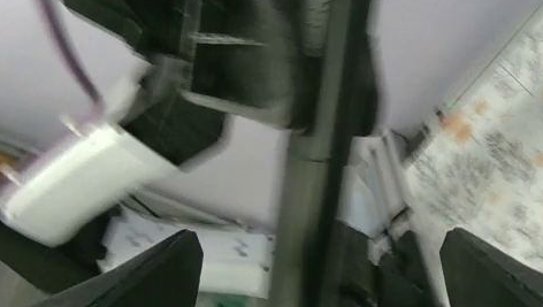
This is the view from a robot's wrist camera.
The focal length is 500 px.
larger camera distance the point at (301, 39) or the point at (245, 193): point at (245, 193)
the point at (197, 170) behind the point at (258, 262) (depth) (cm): 34.7
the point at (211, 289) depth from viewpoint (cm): 50.2
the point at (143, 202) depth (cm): 81.9
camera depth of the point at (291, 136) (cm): 14.3
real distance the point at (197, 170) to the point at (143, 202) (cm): 9.9
